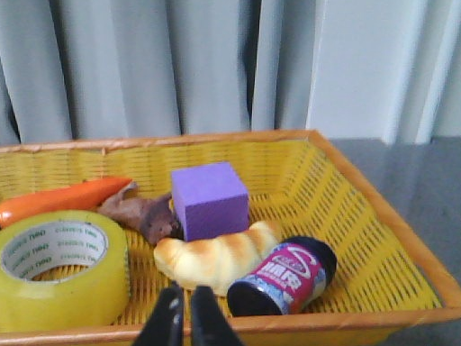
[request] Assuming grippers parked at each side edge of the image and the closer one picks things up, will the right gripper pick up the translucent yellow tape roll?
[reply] No
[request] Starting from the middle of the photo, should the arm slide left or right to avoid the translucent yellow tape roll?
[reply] Right
